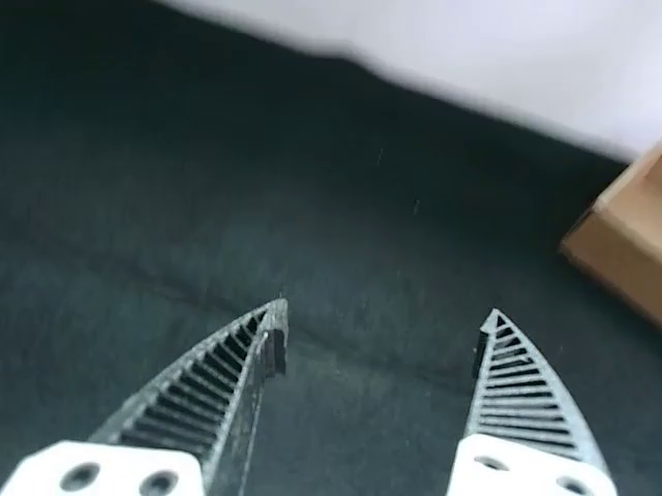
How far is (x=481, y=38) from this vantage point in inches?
15.59

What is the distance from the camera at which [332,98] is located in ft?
1.217

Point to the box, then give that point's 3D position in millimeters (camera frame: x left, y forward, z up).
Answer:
[620, 243], at (-178, 282, -1)

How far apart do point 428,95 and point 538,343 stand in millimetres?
242

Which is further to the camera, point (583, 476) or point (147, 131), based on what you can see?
point (147, 131)

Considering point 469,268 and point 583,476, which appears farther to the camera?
point 469,268

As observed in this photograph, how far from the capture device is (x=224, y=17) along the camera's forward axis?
417mm

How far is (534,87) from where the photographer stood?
416 millimetres

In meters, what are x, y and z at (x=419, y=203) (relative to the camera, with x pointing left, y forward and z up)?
(-0.066, 0.319, 0.027)

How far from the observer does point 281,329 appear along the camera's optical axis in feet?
0.400

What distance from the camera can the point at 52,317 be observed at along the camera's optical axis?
209 millimetres

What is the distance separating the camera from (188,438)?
0.273ft

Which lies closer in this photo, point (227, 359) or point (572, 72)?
point (227, 359)

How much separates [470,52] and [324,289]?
274 millimetres

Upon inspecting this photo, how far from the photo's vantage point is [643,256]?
0.902 ft

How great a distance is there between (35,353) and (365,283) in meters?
0.160

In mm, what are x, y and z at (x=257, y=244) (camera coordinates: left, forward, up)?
(37, 263, -1)

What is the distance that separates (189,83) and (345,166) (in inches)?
5.10
